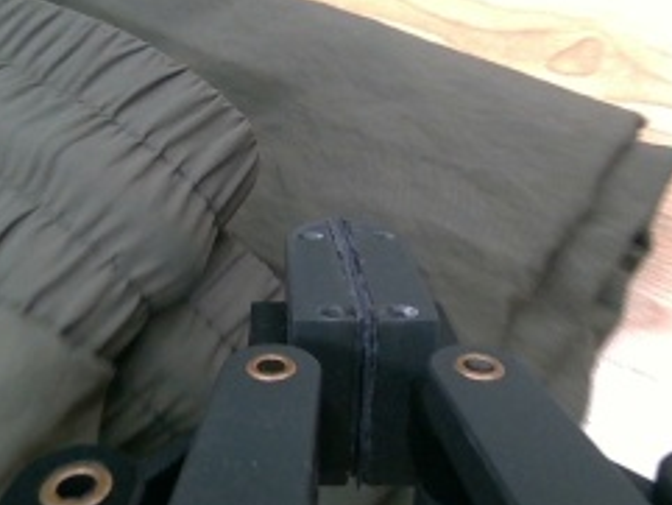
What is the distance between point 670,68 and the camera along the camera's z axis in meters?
0.16

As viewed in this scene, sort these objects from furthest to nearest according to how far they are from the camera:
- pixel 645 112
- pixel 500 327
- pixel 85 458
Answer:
1. pixel 645 112
2. pixel 500 327
3. pixel 85 458

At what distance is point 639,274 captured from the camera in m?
0.14

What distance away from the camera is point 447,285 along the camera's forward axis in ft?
0.43

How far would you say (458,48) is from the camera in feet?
0.59

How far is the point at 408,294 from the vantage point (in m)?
0.09

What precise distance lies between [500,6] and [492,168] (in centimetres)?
6.9

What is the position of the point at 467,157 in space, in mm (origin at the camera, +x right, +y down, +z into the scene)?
(31, -23, 149)

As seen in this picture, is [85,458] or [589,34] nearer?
[85,458]

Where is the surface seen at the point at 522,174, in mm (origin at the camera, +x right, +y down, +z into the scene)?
(42, -18, 140)

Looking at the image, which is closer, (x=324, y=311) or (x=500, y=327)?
(x=324, y=311)

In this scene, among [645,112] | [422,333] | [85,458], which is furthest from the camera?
[645,112]

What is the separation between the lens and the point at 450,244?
133 mm

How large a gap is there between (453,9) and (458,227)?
0.09 metres

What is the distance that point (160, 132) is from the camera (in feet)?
0.36

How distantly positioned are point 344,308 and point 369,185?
8.4 centimetres

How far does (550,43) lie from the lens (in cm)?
17.4

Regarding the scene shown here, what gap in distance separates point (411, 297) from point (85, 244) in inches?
2.39

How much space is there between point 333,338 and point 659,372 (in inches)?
3.35

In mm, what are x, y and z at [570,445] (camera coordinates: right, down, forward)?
(23, 19, 63)

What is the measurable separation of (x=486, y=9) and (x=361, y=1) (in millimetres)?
40

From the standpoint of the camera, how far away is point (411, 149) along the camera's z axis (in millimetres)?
160

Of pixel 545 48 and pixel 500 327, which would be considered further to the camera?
pixel 545 48
